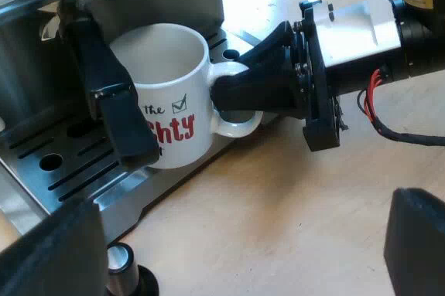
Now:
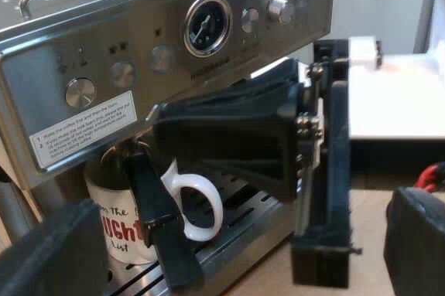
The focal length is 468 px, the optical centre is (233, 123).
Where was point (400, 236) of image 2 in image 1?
on the gripper
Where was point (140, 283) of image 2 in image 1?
[93, 169]
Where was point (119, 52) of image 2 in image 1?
out of view
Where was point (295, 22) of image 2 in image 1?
out of view
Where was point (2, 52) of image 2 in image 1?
out of view
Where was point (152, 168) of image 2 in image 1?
[99, 36]
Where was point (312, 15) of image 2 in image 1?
out of view
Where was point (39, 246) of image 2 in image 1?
on the gripper
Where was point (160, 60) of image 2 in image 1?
out of view
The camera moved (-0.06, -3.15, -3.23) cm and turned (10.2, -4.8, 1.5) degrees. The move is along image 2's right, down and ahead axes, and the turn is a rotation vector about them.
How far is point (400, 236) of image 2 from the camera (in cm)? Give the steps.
Match in image 1: it moves with the camera, so can't triangulate
Depth by eye: about 11.2 cm
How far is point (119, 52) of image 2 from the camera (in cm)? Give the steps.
Match in image 1: out of view, so can't triangulate
Depth by eye: about 28.9 cm
